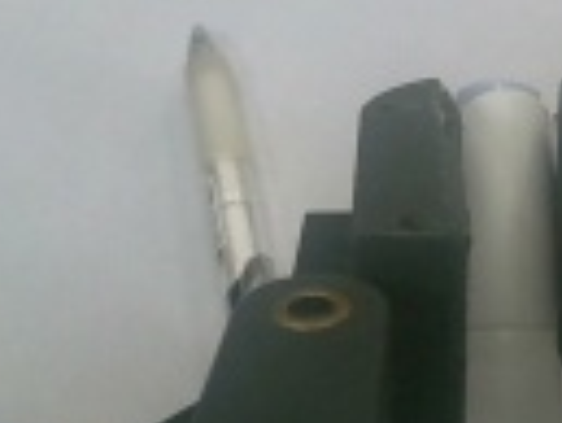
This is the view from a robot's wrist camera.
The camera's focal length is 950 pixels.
The point at [346, 85] or the white frosted pen at [507, 303], which one's closer?
The white frosted pen at [507, 303] is nearer the lens.

Okay, how far behind the point at [372, 333] does the point at [102, 420] sit? No need to be exact.
It's 5 inches farther away.

Which one is farther, camera-wise: the point at [50, 128] or the point at [189, 372]?
Farther: the point at [50, 128]

Kindly provide the distance between the point at [84, 137] and the white frosted pen at [507, 303]. No need to be exact.
I'd say 7 inches.

